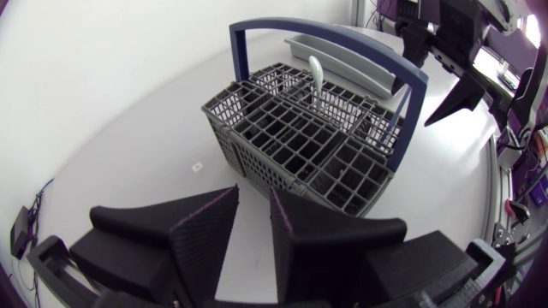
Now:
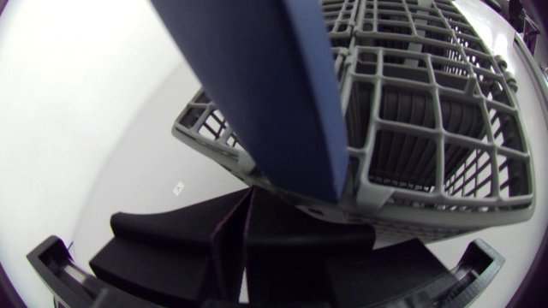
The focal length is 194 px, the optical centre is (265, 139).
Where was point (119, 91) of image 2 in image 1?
[150, 60]
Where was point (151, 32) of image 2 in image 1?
[197, 20]
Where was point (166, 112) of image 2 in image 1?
[190, 99]
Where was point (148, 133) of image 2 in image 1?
[169, 110]
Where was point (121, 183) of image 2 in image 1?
[132, 144]
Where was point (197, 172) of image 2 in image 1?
[216, 159]
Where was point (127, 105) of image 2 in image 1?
[152, 76]
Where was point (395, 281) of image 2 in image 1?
on the gripper
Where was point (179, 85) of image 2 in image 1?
[206, 78]
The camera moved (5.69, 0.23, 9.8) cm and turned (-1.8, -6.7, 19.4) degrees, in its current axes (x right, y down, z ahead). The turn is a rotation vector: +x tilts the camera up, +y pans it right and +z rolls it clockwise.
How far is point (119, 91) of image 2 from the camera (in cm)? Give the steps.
In image 1: (150, 60)
Lens distortion: too large to triangulate
Depth: about 42.6 cm
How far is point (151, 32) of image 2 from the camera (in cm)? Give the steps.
In image 1: (197, 20)
Lens distortion: too large to triangulate
Depth: about 44.2 cm
